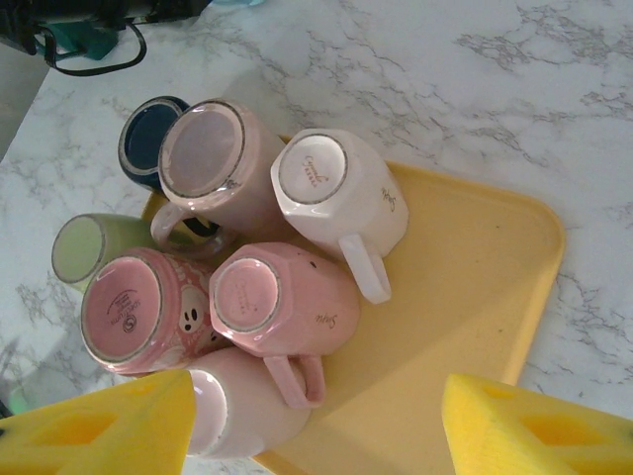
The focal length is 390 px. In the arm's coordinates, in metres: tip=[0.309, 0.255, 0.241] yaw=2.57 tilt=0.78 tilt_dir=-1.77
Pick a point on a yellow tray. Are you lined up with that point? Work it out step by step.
Yellow tray: at (495, 267)
Going straight down, the gripper lands at: (420, 366)
Gap right in the image ≈ 0.059 m
Gap up in the image ≈ 0.070 m
Image right, in the arm's axes = (cos(yaw), sin(yaw)) = (cos(2.57), sin(2.57)) = (-0.841, 0.541)
Image up, in the arm's axes = (-sin(yaw), cos(yaw)) = (-0.541, -0.841)
Move = gap right × image right + gap up × image up = 0.059 × (-0.841, 0.541) + 0.070 × (-0.541, -0.841) = (-0.087, -0.027) m
Goal = tip + move = (0.309, 0.255) + (-0.087, -0.027) = (0.222, 0.228) m
Distance to move = √((-0.087)² + (-0.027)²) = 0.091 m
Lined up (within 0.02 m)? 0.091 ≥ 0.02, so no
